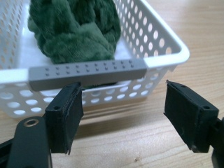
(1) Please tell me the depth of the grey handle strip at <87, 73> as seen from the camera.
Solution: From the viewpoint of this photo, the grey handle strip at <87, 73> is 0.100 meters away.
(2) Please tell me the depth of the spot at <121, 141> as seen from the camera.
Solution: From the viewpoint of this photo, the spot at <121, 141> is 0.148 meters away.
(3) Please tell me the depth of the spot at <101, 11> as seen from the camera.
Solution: From the viewpoint of this photo, the spot at <101, 11> is 0.194 meters away.
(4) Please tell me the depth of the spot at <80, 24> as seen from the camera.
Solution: From the viewpoint of this photo, the spot at <80, 24> is 0.170 meters away.
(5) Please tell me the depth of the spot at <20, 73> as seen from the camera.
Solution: From the viewpoint of this photo, the spot at <20, 73> is 0.092 meters away.
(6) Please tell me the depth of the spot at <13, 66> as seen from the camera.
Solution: From the viewpoint of this photo, the spot at <13, 66> is 0.175 meters away.
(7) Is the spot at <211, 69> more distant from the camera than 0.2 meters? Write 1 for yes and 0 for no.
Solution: 1
